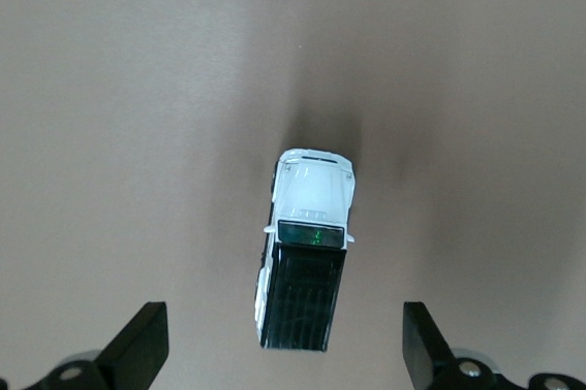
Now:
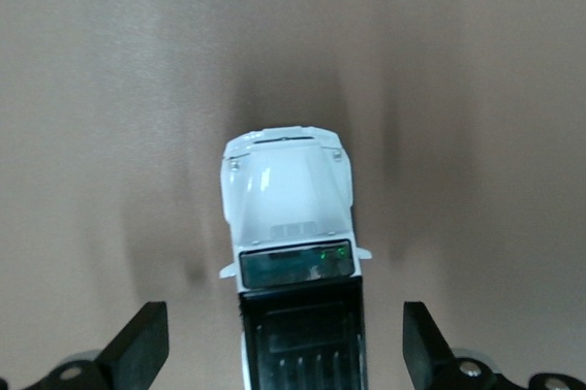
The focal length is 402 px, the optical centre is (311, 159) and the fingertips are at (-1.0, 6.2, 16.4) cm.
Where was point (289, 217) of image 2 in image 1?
[312, 206]
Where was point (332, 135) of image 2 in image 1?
[348, 163]
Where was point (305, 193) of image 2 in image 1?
[324, 194]
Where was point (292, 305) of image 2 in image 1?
[304, 255]
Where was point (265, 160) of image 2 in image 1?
[305, 169]
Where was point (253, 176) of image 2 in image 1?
[296, 177]
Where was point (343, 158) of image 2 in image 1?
[352, 179]
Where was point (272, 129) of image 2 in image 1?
[313, 150]
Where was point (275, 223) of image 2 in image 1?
[302, 207]
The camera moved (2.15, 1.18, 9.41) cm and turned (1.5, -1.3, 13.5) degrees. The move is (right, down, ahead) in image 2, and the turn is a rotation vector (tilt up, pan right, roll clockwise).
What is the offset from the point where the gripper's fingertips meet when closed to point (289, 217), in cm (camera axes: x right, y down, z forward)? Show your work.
Same point in image 1: (312, 206)
Lens distortion: small
Without the rotation = (312, 206) rotated by (-1.5, 1.3, -13.5) degrees = (333, 214)
Parallax in x = 333 - 289 = 44 px
Pixels from centre = 333 - 311 = 22 px
Depth = (focal length * move right - pixels from centre * move ahead) / parallax = (402 * 2.15 - 22 * 9.41) / 44 = (864.3 - 207.02) / 44 = 657.28 / 44 = 14.9 cm
Right of the camera = (x - centre x) * depth / focal length = (289 - 311) * 14.9 / 402 = -0.8 cm
Down from the camera = (y - centre y) * depth / focal length = (217 - 159) * 14.9 / 402 = 2.1 cm
Offset = (right, down, depth) - fingertips = (-0.8, 2.1, 14.9) - (-1.0, 6.2, 16.4) = (0.2, -4.1, -1.5) cm
Would closing now pinch that exact spot? no
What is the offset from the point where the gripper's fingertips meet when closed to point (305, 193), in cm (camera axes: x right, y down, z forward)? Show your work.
Same point in image 1: (324, 194)
Lens distortion: small
Without the rotation = (324, 194) rotated by (-1.5, 1.3, -13.5) degrees = (342, 199)
Parallax in x = 342 - 305 = 37 px
Pixels from centre = 342 - 311 = 31 px
Depth = (focal length * move right - pixels from centre * move ahead) / parallax = (402 * 2.15 - 31 * 9.41) / 37 = (864.3 - 291.71) / 37 = 572.59 / 37 = 15.5 cm
Right of the camera = (x - centre x) * depth / focal length = (305 - 311) * 15.5 / 402 = -0.2 cm
Down from the camera = (y - centre y) * depth / focal length = (193 - 159) * 15.5 / 402 = 1.3 cm
Offset = (right, down, depth) - fingertips = (-0.2, 1.3, 15.5) - (-1.0, 6.2, 16.4) = (0.8, -4.9, -0.9) cm
Would closing now pinch that exact spot? no
